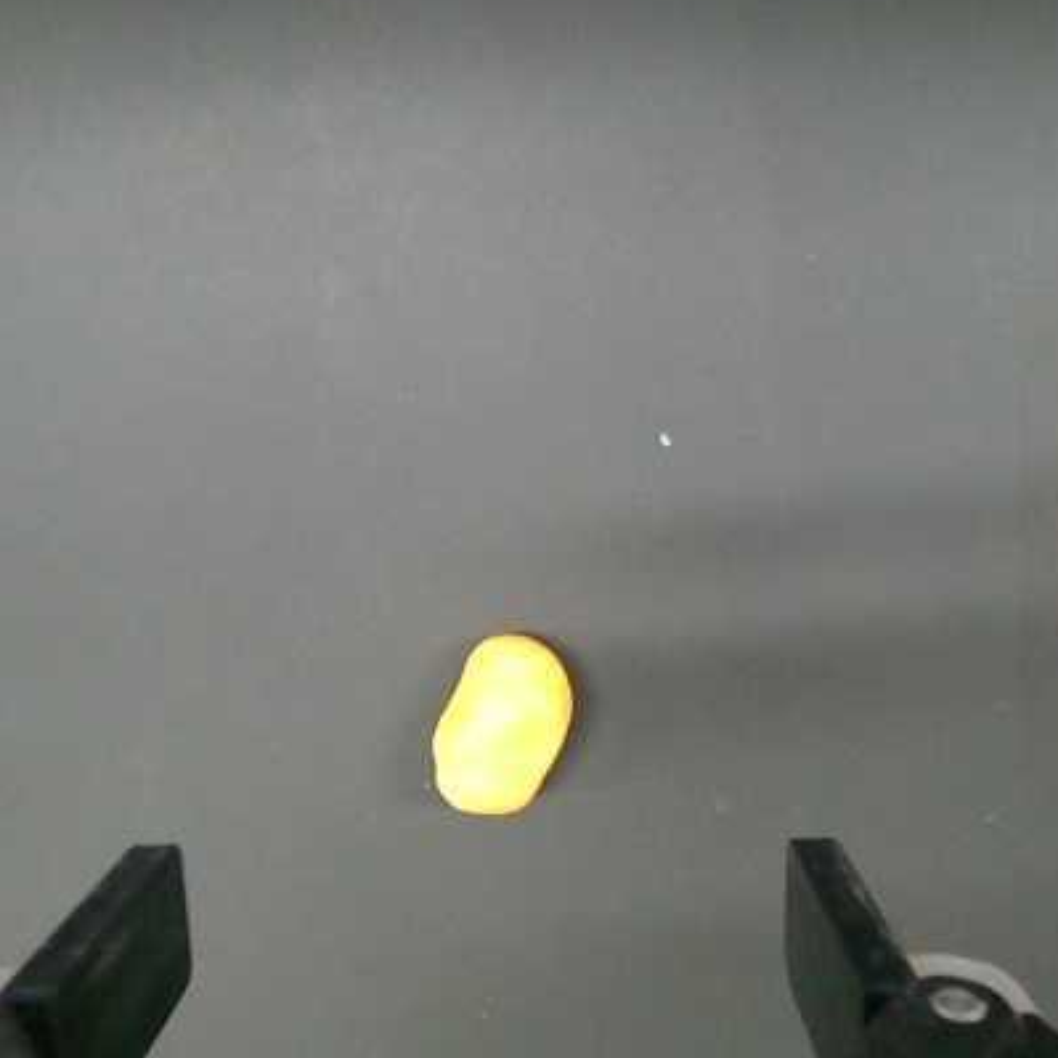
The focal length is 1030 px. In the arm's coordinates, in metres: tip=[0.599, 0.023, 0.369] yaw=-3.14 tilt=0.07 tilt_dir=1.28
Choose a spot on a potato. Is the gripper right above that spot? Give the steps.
Potato: at (502, 725)
Going straight down, the gripper lands at: (549, 530)
Gap right in the picture: about -0.023 m
Gap up in the picture: about -0.088 m
Picture right, in the arm's axes = (cos(yaw), sin(yaw)) = (cos(-3.14), sin(-3.14)) = (-1.000, -0.002)
Picture up, in the arm's axes = (-sin(yaw), cos(yaw)) = (0.002, -1.000)
Move = gap right * picture right + gap up * picture up = -0.023 * (-1.000, -0.002) + (-0.088) * (0.002, -1.000) = (0.023, 0.088) m
New position = tip + move = (0.599, 0.023) + (0.023, 0.088) = (0.622, 0.111) m
Distance to move = sqrt(0.023^2 + 0.088^2) = 0.091 m
Lined up (within 0.02 m)? 0.091 >= 0.02, so no
